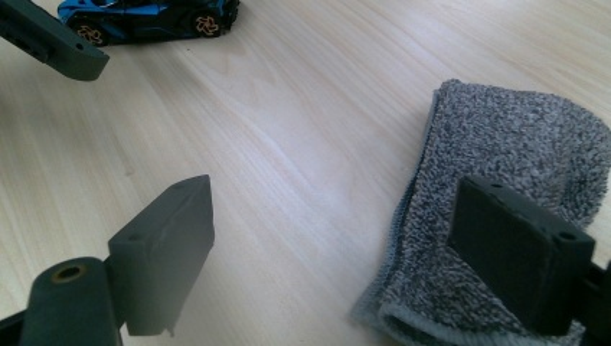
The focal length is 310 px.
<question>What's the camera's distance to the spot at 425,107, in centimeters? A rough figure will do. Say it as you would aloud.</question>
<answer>twenty-one centimetres</answer>
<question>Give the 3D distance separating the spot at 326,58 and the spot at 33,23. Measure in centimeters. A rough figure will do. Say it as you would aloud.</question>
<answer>seventeen centimetres</answer>
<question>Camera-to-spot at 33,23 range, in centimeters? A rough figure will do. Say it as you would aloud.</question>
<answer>thirteen centimetres</answer>
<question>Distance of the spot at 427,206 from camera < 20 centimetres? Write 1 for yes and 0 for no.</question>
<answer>1</answer>
